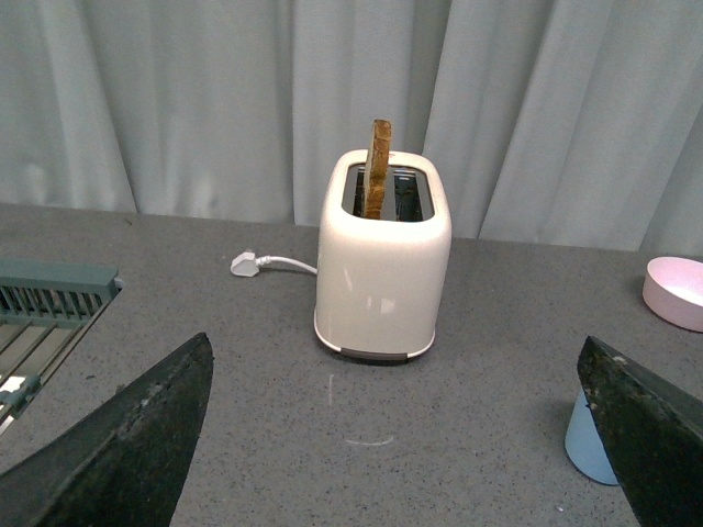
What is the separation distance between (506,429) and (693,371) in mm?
256

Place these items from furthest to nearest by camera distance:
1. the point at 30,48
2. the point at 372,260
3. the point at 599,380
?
the point at 30,48, the point at 372,260, the point at 599,380

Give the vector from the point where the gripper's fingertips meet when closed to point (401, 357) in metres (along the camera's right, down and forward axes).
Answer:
(0.043, 0.074, 0.362)

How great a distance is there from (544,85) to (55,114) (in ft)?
2.343

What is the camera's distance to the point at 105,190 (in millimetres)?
719

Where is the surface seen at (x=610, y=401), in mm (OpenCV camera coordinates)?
(53, 27, 88)

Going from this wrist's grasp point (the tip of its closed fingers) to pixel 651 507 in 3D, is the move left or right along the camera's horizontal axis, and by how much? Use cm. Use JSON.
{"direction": "right", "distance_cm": 4.4}

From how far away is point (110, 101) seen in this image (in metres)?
0.651

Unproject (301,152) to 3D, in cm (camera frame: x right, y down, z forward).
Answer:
(-7.5, -17.8, 66.3)

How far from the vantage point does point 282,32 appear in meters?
0.589

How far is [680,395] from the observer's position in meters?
0.078

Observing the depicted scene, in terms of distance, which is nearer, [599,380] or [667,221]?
[599,380]

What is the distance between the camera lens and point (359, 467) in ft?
1.236

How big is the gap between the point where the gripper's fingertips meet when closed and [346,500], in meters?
0.303

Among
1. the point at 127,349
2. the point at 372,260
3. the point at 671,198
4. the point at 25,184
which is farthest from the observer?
the point at 25,184

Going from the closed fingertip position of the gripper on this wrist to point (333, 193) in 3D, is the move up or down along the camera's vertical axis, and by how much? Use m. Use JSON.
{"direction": "up", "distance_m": 0.096}

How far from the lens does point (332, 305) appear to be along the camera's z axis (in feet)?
1.459

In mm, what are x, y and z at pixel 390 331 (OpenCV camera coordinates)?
(40, 62, 446)

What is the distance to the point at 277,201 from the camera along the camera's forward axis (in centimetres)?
72.5

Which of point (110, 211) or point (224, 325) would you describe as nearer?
point (224, 325)

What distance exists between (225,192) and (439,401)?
1.584 ft

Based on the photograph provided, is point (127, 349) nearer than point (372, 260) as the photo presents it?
No

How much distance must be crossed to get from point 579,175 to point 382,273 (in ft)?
1.398

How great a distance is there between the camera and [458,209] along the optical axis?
0.703 metres

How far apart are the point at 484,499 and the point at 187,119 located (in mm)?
626

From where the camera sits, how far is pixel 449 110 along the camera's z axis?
1.993 feet

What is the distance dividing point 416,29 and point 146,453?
2.043 ft
